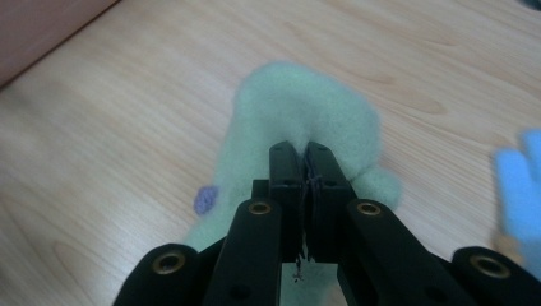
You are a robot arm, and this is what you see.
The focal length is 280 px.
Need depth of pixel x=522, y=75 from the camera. 21.6 centimetres
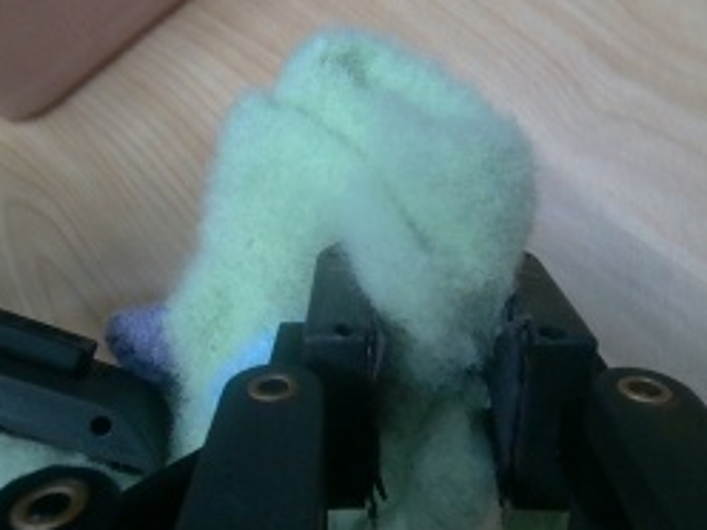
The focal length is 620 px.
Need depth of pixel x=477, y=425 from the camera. 8.4 centimetres
